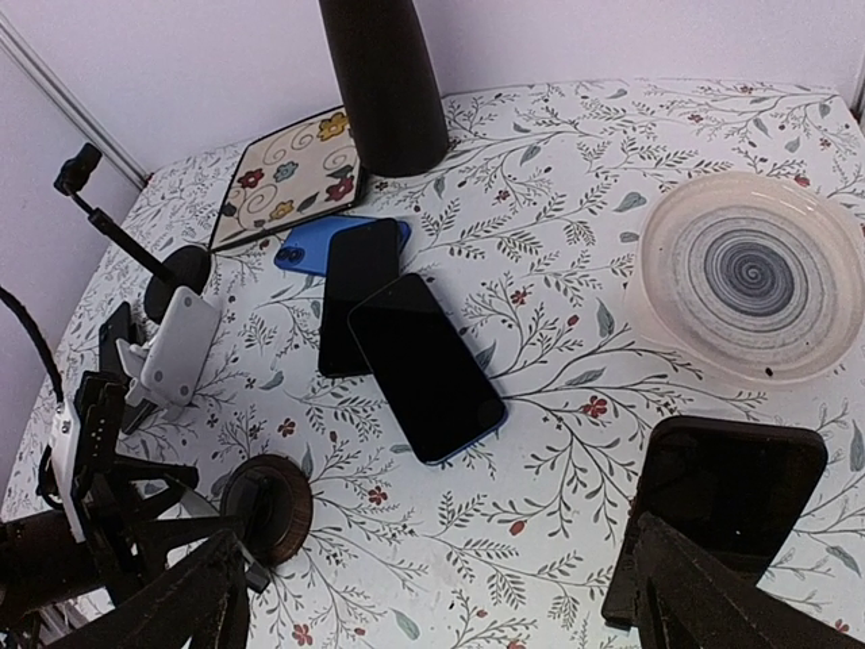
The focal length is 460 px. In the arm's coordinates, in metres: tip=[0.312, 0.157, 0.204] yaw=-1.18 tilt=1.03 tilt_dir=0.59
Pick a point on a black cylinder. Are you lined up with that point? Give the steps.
Black cylinder: at (385, 75)
Where the gripper would land if it went straight down: (541, 566)
Gap right in the picture ≈ -0.063 m
Gap up in the picture ≈ 0.368 m
Picture right, in the arm's axes = (cos(yaw), sin(yaw)) = (cos(-1.18), sin(-1.18)) = (0.381, -0.925)
Picture up, in the arm's axes = (-sin(yaw), cos(yaw)) = (0.925, 0.381)
Move = gap right × picture right + gap up × picture up = -0.063 × (0.381, -0.925) + 0.368 × (0.925, 0.381) = (0.316, 0.198) m
New position = tip + move = (0.312, 0.157) + (0.316, 0.198) = (0.628, 0.355) m
Length of the move = √(0.316² + 0.198²) = 0.373 m
Lined up (within 0.02 m)? 0.373 ≥ 0.02, so no
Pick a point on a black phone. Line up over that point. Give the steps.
Black phone: at (446, 404)
Where the gripper would land if it went straight down: (541, 566)
Gap right in the picture ≈ -0.055 m
Gap up in the picture ≈ 0.115 m
Picture right, in the arm's axes = (cos(yaw), sin(yaw)) = (cos(-1.18), sin(-1.18)) = (0.381, -0.925)
Picture up, in the arm's axes = (-sin(yaw), cos(yaw)) = (0.925, 0.381)
Move = gap right × picture right + gap up × picture up = -0.055 × (0.381, -0.925) + 0.115 × (0.925, 0.381) = (0.085, 0.095) m
New position = tip + move = (0.312, 0.157) + (0.085, 0.095) = (0.397, 0.252) m
Length of the move = √(0.085² + 0.095²) = 0.127 m
Lined up before the move (within 0.02 m)? 0.127 ≥ 0.02, so no
